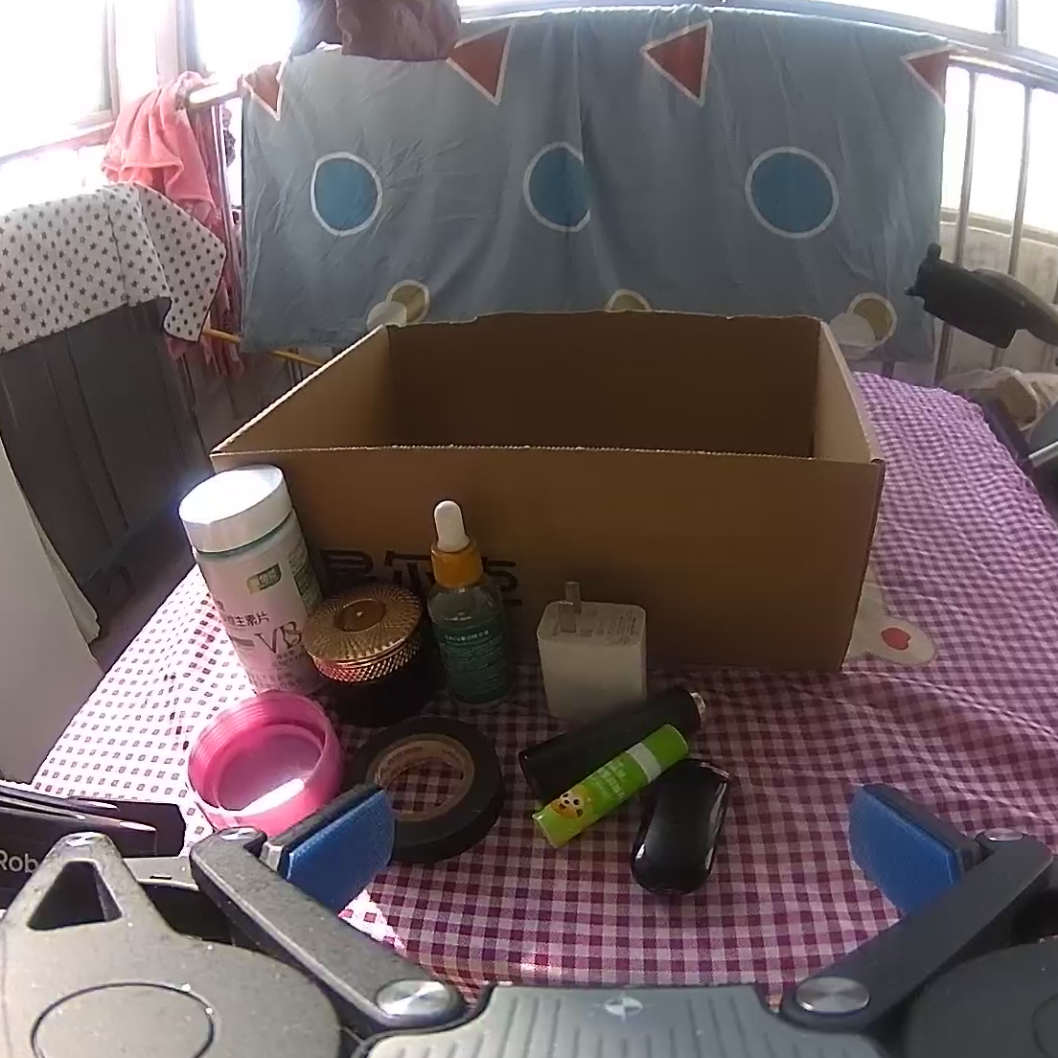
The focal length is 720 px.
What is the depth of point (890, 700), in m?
0.306
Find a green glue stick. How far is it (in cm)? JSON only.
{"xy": [611, 782], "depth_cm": 25.7}
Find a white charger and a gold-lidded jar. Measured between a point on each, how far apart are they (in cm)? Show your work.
White charger: pixel (592, 662), depth: about 28.3 cm
Gold-lidded jar: pixel (367, 638), depth: about 28.7 cm
Offset across the image: about 9.5 cm
Depth offset = 28.7 - 28.3 = 0.4 cm
Total distance = sqrt(offset across the image^2 + depth offset^2) = sqrt(9.5^2 + 0.4^2) = 9.5 cm
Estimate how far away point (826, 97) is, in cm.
119.1
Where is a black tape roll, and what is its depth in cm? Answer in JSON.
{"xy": [429, 787], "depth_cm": 27.2}
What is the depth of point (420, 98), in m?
1.260
